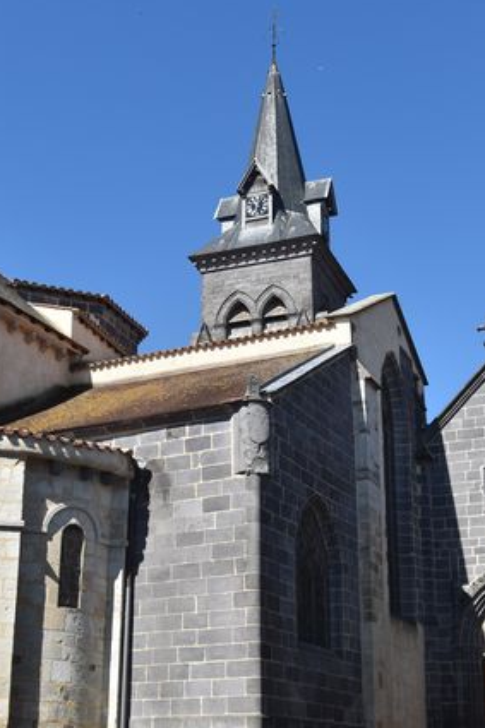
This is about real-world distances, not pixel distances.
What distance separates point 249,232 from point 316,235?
8.98ft

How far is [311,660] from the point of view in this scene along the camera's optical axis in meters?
18.5

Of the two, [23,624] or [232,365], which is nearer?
[23,624]

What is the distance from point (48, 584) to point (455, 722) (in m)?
12.1

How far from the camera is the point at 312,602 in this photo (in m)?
19.6

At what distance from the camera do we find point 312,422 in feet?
65.5

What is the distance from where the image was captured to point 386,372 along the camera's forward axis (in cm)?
2619

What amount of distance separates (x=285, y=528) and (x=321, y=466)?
2.34 m

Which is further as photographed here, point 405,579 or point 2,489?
point 405,579

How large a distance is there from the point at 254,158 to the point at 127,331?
8484mm

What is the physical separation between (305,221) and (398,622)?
1477 centimetres

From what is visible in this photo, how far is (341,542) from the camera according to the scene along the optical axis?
2089 centimetres

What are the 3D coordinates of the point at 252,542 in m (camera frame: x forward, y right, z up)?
(17.09, 0.17, -2.93)

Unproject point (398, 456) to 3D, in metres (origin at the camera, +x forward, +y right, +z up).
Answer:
(26.32, 3.94, -2.34)

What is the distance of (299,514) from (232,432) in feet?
7.23

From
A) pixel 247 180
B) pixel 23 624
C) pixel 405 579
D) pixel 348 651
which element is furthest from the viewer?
pixel 247 180

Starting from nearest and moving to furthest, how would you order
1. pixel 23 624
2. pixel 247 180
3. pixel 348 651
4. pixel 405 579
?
pixel 23 624
pixel 348 651
pixel 405 579
pixel 247 180

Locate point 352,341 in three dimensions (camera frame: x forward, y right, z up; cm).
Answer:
(2297, 241, 49)

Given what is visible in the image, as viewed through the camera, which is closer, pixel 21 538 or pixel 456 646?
pixel 21 538

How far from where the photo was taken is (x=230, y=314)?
109ft

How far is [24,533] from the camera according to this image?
1721 centimetres

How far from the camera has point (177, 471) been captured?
18.4 meters

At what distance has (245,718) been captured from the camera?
636 inches
